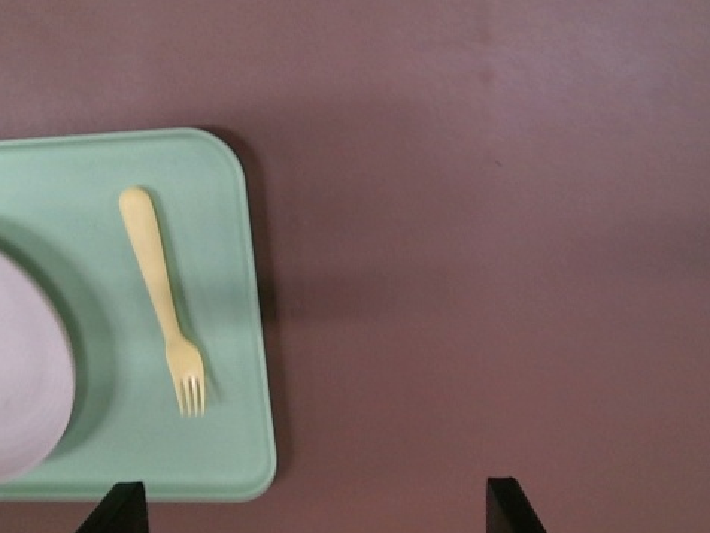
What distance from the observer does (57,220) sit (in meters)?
0.384

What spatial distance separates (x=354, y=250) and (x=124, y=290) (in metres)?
0.161

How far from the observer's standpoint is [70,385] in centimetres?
40.5

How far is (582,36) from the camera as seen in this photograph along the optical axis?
32.6cm

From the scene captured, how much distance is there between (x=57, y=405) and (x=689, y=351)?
0.440m

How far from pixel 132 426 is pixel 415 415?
8.18 inches

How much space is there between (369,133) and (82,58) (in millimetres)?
182

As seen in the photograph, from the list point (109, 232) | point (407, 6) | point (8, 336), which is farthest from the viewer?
point (8, 336)

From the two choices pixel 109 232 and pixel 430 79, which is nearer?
pixel 430 79

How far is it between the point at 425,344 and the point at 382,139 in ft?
0.448

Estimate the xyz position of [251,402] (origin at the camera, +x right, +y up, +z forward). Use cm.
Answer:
(-7.3, -9.6, 40.7)

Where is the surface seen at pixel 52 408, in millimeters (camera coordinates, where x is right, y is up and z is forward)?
(-222, -104, 420)

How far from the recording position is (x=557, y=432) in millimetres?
394

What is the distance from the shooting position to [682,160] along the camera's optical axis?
339 millimetres

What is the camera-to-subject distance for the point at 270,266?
381 millimetres

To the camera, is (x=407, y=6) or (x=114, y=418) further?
(x=114, y=418)

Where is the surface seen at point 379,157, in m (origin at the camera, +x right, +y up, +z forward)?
(0.015, 0.066, 0.355)

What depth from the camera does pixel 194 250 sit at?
0.381 meters

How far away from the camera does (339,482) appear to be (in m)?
0.420

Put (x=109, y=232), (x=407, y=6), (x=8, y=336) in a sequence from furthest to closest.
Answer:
(x=8, y=336) → (x=109, y=232) → (x=407, y=6)

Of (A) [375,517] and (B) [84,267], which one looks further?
(A) [375,517]

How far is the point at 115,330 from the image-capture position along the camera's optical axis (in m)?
0.402
